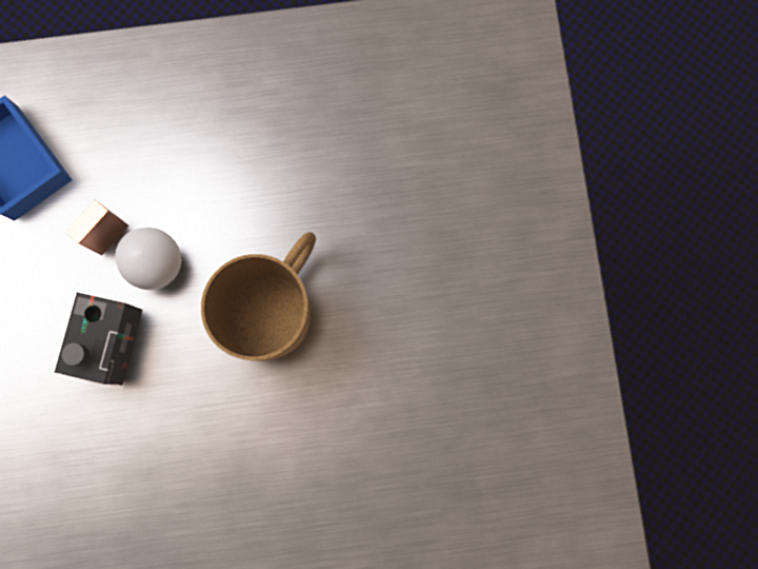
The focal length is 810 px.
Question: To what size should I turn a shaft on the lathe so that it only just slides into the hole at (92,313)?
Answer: 17 millimeters

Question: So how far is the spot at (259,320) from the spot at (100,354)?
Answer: 153 millimeters

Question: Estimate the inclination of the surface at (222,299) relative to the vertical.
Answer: 5°

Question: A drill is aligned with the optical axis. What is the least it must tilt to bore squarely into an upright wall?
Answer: 82°

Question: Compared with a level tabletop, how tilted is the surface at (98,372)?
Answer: 0°

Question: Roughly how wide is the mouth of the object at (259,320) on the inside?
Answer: 91 millimeters

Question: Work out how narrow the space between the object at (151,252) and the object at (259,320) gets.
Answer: 47 millimeters

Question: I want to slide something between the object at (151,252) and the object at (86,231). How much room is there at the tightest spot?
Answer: 17 millimeters

